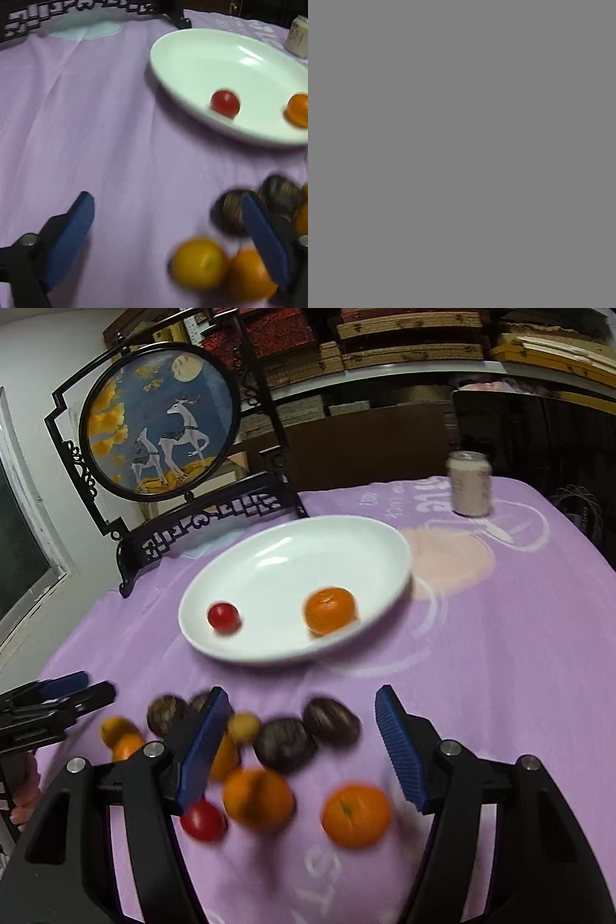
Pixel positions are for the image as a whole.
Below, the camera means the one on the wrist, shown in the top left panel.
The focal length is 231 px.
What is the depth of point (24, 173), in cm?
16.6
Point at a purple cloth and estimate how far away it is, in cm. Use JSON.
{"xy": [54, 138], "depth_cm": 19.6}
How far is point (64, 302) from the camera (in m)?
0.107
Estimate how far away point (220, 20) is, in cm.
51.4
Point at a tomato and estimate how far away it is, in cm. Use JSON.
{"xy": [225, 103], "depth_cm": 22.2}
